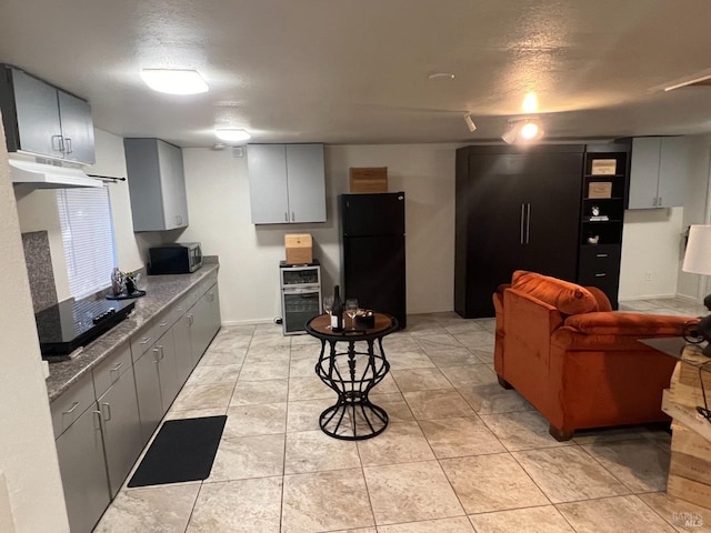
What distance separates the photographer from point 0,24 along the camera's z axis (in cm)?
150

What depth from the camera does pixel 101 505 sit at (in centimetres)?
215

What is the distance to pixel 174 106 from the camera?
9.33ft

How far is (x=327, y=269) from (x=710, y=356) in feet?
13.1

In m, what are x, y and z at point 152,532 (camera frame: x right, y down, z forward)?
(-1.02, 1.34, 2.06)

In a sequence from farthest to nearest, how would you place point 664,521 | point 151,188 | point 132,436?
point 151,188
point 132,436
point 664,521

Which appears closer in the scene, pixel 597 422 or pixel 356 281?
pixel 597 422

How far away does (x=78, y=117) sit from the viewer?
2.55 metres

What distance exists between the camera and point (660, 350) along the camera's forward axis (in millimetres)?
2250

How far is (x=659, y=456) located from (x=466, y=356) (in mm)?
1838

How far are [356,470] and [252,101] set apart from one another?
8.17 ft

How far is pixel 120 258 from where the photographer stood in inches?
158

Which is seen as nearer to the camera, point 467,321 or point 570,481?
point 570,481

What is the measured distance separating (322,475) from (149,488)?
3.31ft

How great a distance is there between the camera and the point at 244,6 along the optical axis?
4.66 feet

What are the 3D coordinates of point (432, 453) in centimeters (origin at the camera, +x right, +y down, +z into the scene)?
(50, 120, 262)

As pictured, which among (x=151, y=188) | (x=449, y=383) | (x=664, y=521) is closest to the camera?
(x=664, y=521)

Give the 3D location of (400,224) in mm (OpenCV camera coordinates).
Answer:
(529, -490, 4805)

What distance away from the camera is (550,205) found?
17.0 feet

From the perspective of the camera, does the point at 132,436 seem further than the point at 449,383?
No

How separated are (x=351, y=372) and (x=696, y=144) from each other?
595 cm

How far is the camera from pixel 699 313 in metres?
5.32

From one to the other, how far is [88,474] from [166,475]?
56 centimetres
